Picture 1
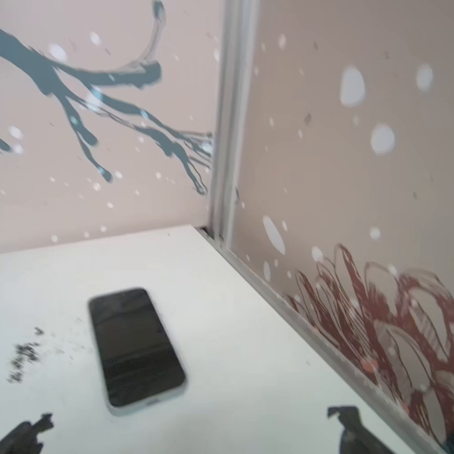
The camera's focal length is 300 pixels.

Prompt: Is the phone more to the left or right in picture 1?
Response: Left.

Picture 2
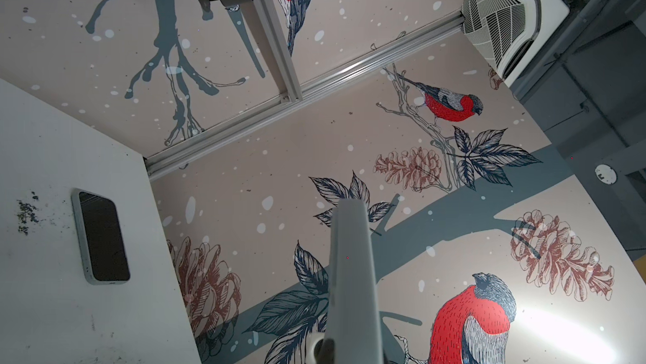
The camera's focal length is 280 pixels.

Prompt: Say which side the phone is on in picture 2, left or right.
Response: Left.

